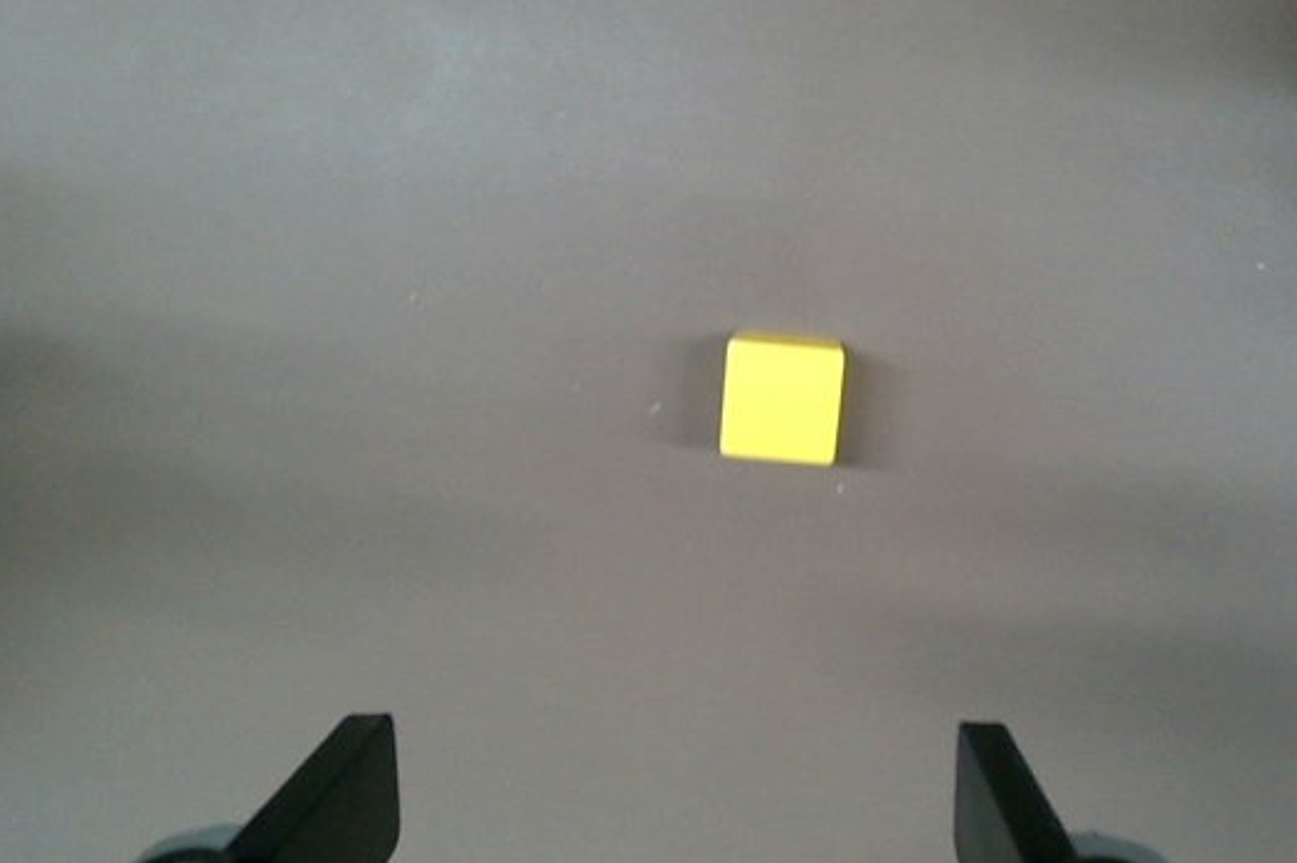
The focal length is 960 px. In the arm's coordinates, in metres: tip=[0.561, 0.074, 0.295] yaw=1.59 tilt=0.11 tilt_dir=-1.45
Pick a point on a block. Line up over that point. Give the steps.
Block: pixel (782, 403)
Going straight down, the gripper lands at: (781, 462)
Offset right in the picture ≈ 0.000 m
Offset up in the picture ≈ 0.025 m
Picture right, in the arm's axes = (cos(yaw), sin(yaw)) = (cos(1.59), sin(1.59)) = (-0.019, 1.000)
Picture up, in the arm's axes = (-sin(yaw), cos(yaw)) = (-1.000, -0.019)
Move = offset right · picture right + offset up · picture up = 0.000 · (-0.019, 1.000) + 0.025 · (-1.000, -0.019) = (-0.025, 0.000) m
Goal = tip + move = (0.561, 0.074) + (-0.025, 0.000) = (0.536, 0.074) m
Length of the move = √((-0.025)² + 0.000²) = 0.025 m
Lined up before moving (within 0.02 m)? 0.025 ≥ 0.02, so no
